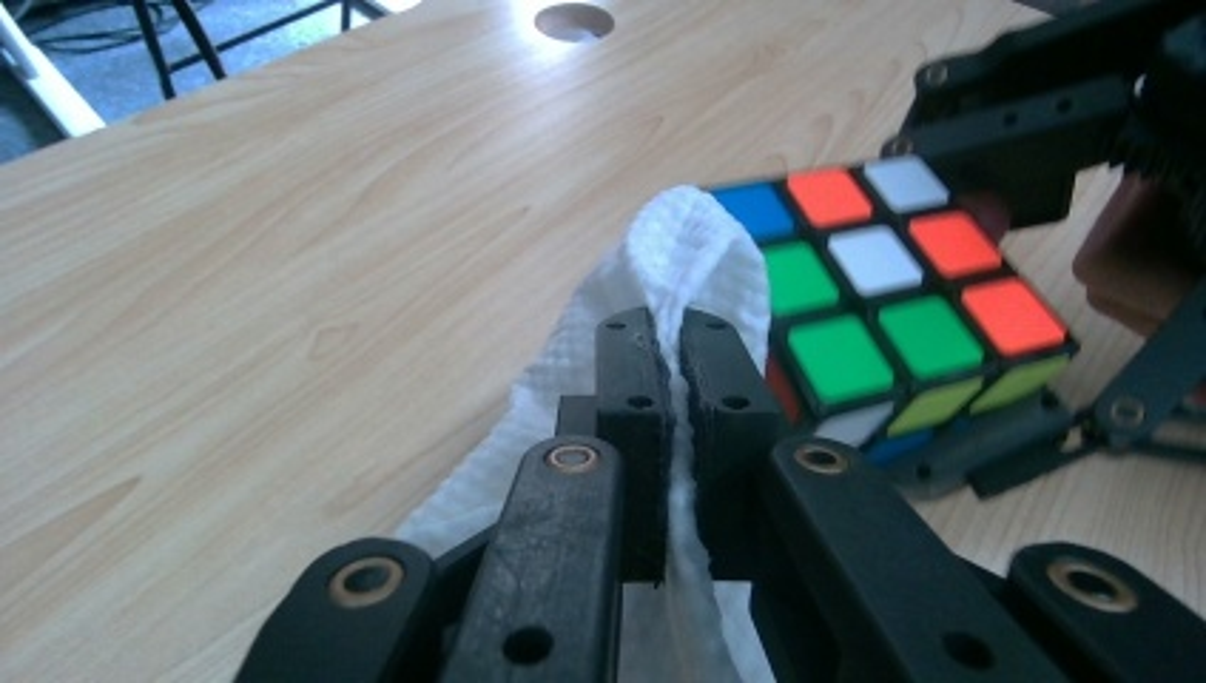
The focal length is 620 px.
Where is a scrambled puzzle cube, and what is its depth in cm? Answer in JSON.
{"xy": [920, 337], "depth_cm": 10.9}
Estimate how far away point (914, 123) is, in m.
0.164
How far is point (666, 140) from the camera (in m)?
0.313
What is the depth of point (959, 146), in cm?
14.6
